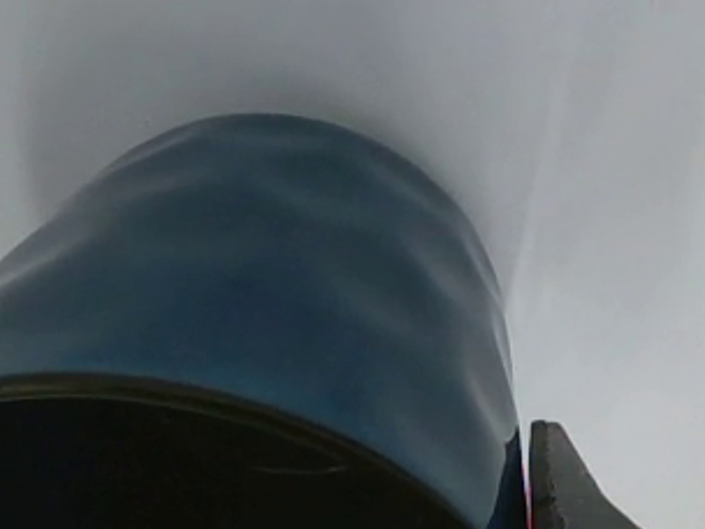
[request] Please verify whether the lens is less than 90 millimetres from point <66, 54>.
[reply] no
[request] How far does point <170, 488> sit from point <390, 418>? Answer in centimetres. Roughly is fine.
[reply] 9 centimetres
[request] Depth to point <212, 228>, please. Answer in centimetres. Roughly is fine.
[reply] 11 centimetres
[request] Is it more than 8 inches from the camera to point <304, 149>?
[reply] no
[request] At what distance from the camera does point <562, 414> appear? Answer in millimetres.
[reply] 186 millimetres
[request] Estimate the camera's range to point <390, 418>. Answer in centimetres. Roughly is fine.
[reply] 10 centimetres
